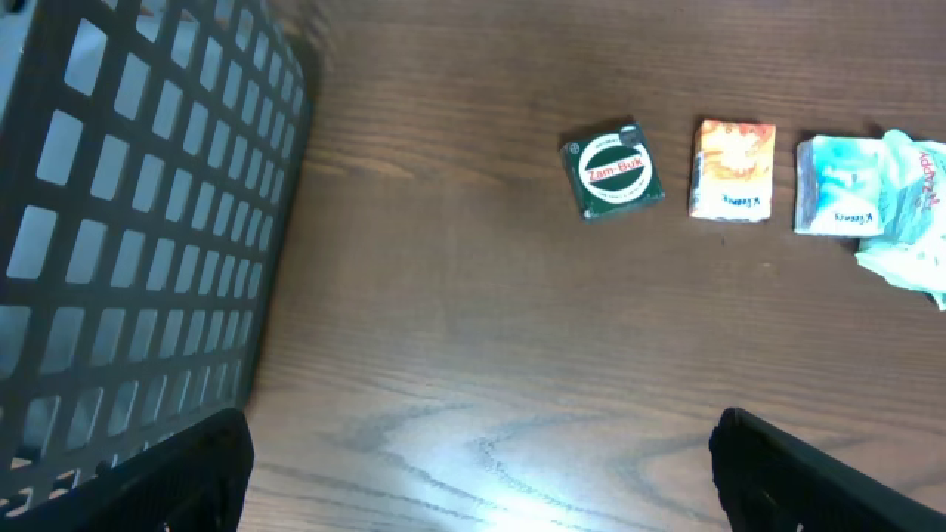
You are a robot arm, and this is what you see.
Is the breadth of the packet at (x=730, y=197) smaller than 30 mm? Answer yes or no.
No.
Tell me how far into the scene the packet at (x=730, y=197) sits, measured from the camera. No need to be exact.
361 mm.
